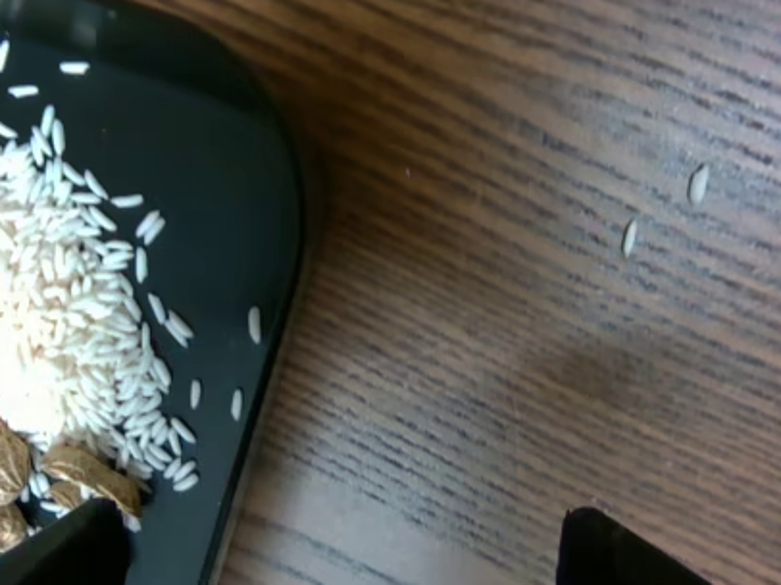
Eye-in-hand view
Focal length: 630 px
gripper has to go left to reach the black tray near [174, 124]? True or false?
True.
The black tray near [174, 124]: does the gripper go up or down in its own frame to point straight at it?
up
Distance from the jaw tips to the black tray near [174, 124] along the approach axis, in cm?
5
